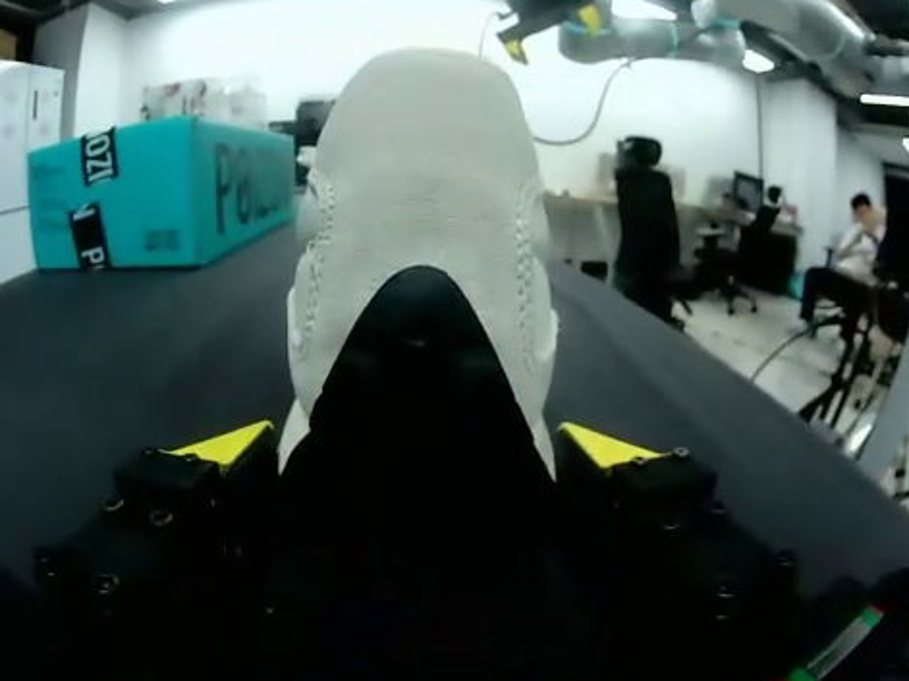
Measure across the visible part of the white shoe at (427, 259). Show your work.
Real size: about 5.1 cm
Endpoints: (301, 256), (542, 263)
Apparent size = sqrt((542 - 301)^2 + (263 - 256)^2) = 241 px
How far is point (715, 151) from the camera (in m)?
3.20
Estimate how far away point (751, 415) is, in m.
0.14
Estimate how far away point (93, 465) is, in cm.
10.3
